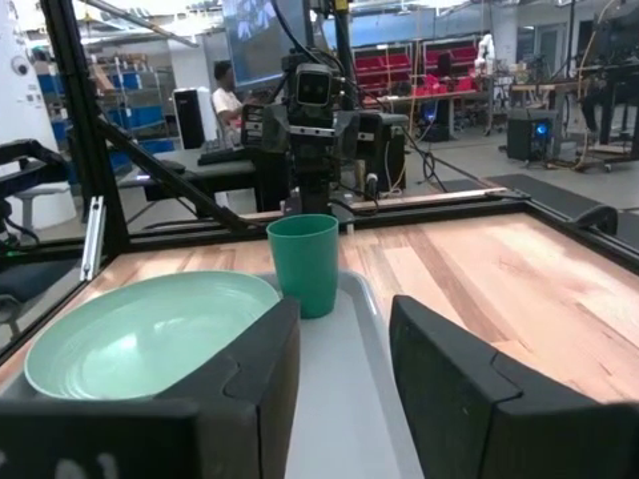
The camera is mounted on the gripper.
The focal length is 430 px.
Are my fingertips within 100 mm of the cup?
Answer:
no
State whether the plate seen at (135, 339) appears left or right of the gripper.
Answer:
The lateral correction needed for the plate is to the left.
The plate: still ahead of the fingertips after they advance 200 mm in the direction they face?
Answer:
yes
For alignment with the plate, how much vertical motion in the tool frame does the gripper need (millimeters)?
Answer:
Relative to where the jaws point in the wrist view, the plate is 211 mm down.
